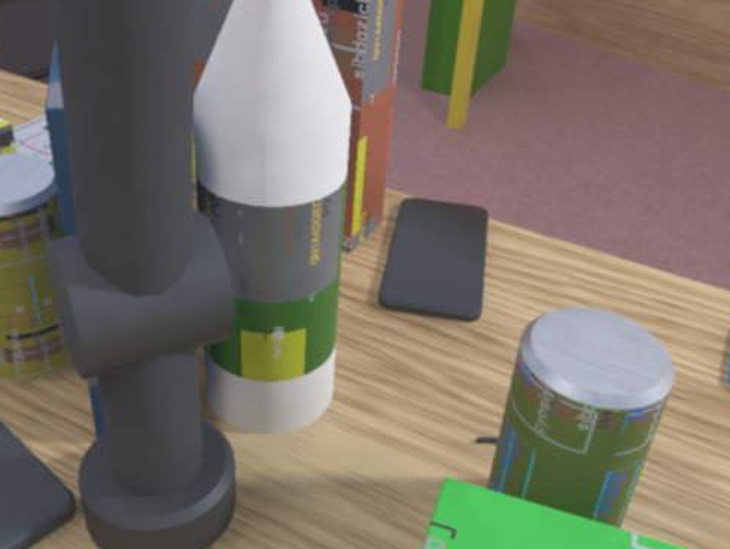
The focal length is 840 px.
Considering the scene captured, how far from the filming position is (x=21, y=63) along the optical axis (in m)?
1.32

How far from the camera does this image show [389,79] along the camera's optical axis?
59.3 centimetres

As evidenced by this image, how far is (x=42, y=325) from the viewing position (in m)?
0.48

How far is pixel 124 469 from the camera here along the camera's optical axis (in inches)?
15.15

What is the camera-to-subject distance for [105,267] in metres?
0.31

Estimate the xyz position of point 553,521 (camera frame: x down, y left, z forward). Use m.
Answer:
(0.100, -0.077, 0.346)

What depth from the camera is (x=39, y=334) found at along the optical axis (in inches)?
18.81

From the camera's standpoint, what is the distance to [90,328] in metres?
0.32

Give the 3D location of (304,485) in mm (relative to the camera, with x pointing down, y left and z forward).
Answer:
(112, 32, 449)

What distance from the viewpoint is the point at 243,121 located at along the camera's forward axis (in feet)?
1.21

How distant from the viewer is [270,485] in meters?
0.45
